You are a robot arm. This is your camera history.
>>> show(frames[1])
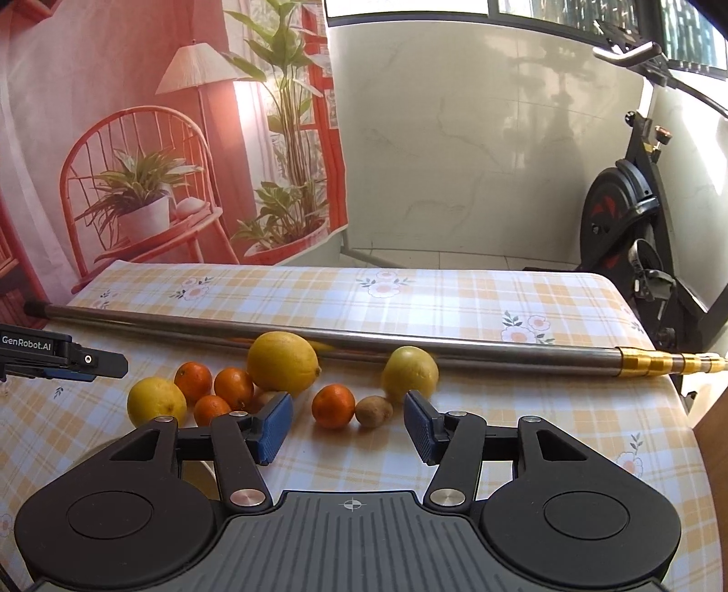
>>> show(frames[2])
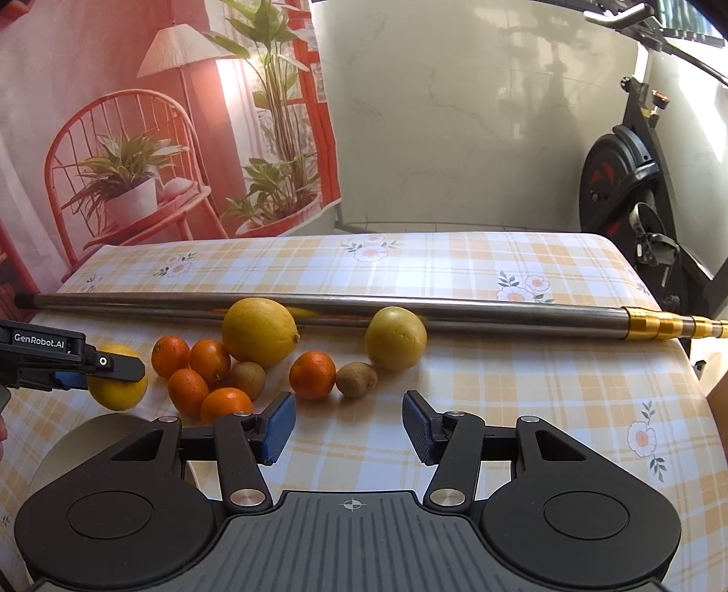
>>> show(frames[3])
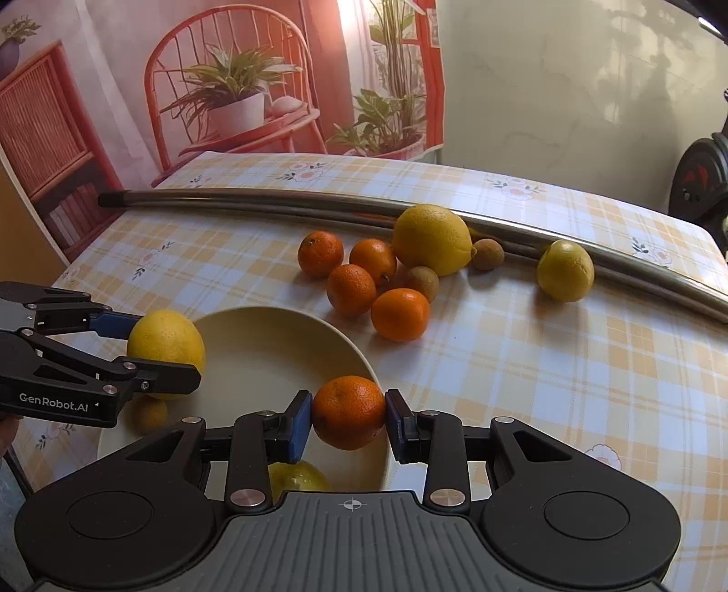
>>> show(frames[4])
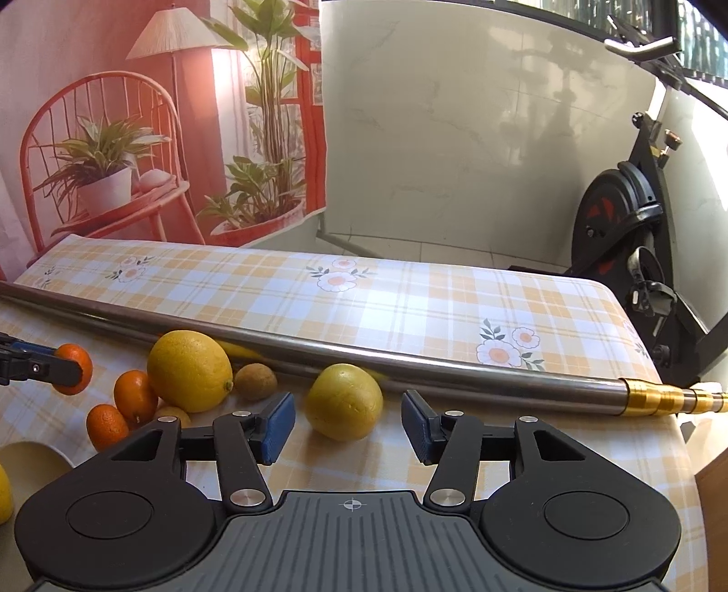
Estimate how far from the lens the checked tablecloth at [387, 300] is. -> 0.315 meters.
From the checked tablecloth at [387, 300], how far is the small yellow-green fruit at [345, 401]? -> 0.149 meters.
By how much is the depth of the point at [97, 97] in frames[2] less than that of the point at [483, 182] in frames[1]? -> 0.715 meters.
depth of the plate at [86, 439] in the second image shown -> 0.212 meters.
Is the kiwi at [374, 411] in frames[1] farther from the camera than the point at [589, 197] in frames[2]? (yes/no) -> No.
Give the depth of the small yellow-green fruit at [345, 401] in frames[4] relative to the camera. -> 0.185 meters.
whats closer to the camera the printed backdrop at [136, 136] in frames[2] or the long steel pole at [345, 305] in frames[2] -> The long steel pole.
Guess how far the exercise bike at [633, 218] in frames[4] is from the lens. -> 0.614 meters.
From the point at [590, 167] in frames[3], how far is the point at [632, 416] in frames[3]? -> 1.302 meters.
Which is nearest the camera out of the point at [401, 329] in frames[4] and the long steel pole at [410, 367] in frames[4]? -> The long steel pole at [410, 367] in frames[4].
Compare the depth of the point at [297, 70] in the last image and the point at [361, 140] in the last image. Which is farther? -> The point at [361, 140] in the last image.
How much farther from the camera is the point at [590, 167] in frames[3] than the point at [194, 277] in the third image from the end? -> 0.583 meters.
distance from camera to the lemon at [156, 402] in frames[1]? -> 0.240 meters.
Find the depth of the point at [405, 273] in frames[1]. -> 0.446 meters.
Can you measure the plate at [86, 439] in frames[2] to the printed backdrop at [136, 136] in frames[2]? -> 0.713 meters.
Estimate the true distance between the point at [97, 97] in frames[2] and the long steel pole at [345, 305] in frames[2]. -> 0.760 meters.
